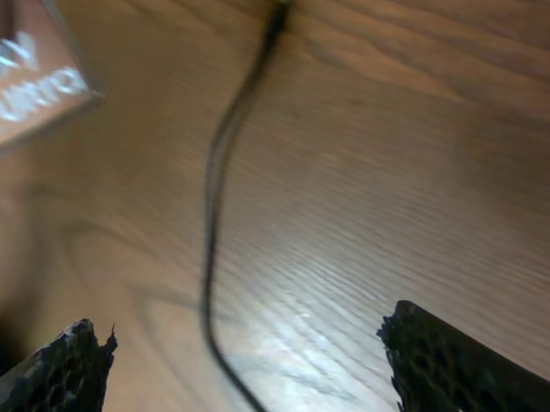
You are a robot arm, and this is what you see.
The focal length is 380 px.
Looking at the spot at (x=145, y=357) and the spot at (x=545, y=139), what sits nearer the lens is the spot at (x=545, y=139).
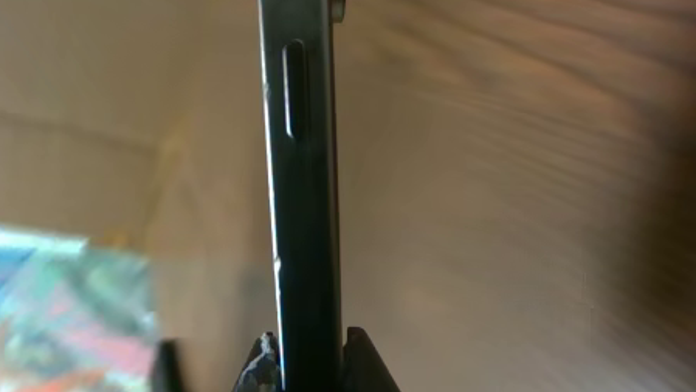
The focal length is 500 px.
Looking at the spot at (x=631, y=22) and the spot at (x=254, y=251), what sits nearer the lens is the spot at (x=631, y=22).
